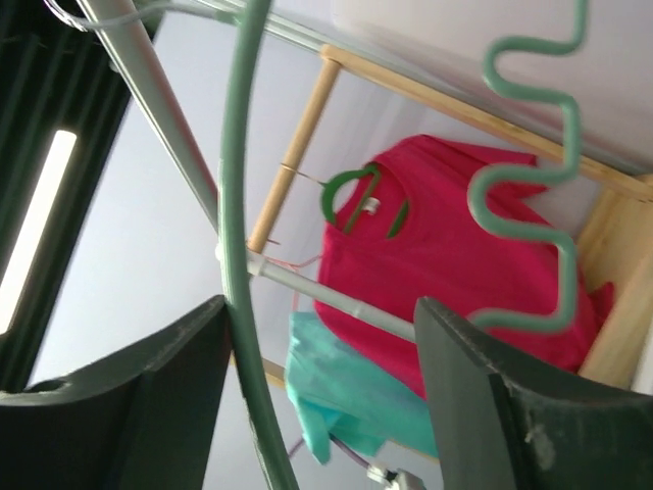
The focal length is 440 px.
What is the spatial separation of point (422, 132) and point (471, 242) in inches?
9.41

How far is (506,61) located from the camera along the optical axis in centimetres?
58.7

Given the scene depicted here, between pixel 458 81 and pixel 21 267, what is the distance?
2542mm

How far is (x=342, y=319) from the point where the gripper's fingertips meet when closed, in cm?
45.8

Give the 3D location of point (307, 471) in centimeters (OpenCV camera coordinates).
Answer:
(-3.8, 45.9, 88.7)

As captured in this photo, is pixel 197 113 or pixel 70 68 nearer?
pixel 197 113

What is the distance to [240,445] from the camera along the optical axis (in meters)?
0.904

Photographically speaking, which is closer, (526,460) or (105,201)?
(526,460)

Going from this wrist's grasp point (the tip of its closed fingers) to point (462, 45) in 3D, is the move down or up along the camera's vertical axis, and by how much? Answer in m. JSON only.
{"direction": "up", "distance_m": 0.289}

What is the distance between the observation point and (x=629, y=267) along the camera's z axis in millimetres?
666

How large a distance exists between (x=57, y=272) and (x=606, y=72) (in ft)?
9.218

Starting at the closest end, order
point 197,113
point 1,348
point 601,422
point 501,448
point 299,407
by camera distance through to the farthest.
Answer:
point 601,422
point 501,448
point 299,407
point 197,113
point 1,348

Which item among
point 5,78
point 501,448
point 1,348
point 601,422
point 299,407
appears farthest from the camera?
point 1,348

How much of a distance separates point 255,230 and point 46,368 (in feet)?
1.927

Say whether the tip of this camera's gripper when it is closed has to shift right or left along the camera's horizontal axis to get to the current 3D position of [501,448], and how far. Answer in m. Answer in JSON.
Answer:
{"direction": "right", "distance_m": 0.031}

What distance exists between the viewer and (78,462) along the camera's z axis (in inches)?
2.29

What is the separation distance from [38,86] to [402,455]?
7.518 feet

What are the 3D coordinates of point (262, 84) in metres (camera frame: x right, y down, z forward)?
(-0.117, -0.295, 0.815)

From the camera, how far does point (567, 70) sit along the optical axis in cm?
53.7

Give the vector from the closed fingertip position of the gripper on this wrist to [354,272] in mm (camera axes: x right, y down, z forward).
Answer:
(42, 19, 487)

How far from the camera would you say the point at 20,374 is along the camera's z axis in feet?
8.812

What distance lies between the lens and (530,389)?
6.8 centimetres

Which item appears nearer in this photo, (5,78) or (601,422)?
(601,422)

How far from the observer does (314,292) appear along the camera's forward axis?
53.9 centimetres

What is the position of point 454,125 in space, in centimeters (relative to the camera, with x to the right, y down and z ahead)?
(23.3, -21.7, 79.9)

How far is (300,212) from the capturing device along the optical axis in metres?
0.843

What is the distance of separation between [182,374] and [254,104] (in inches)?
30.83
